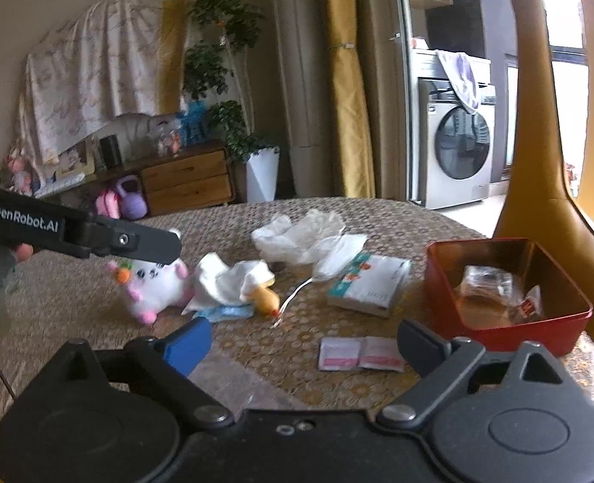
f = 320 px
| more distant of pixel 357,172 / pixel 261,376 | Pixel 357,172 |
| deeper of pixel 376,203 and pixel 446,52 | Pixel 446,52 |
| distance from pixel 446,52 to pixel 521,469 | 6.6 ft |
